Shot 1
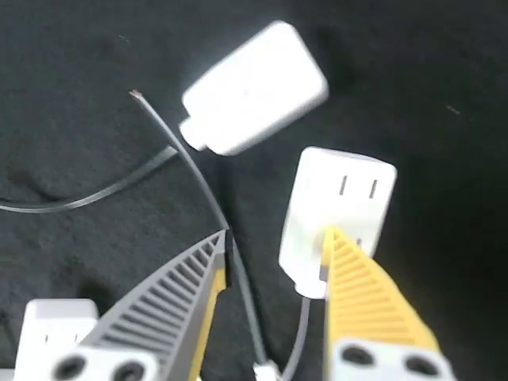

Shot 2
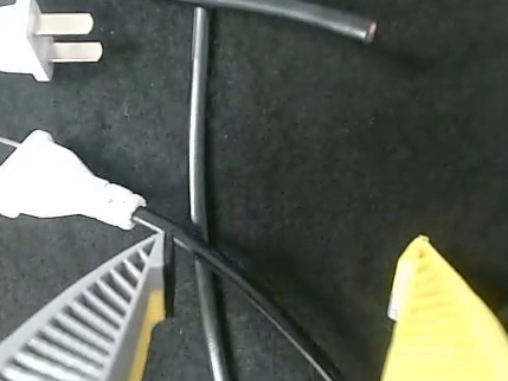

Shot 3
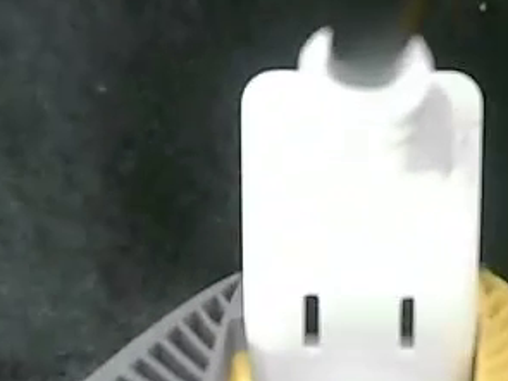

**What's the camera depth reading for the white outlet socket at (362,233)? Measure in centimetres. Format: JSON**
{"value_cm": 10.5}

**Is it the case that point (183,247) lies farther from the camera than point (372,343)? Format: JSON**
{"value": true}

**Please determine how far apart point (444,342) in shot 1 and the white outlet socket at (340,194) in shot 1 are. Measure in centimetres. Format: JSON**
{"value_cm": 7.6}

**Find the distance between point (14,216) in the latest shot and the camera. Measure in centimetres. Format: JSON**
{"value_cm": 13.8}

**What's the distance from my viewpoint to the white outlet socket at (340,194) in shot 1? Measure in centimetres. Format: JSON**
{"value_cm": 12.3}

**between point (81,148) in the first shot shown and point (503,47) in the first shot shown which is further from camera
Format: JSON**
{"value": "point (81,148) in the first shot shown"}

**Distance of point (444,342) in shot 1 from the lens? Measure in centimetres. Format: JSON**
{"value_cm": 14.1}

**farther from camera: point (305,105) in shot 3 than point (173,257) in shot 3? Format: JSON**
{"value": false}

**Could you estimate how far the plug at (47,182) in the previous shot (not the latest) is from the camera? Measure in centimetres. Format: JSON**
{"value_cm": 13.9}

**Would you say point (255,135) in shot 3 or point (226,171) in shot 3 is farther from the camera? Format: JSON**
{"value": "point (226,171) in shot 3"}

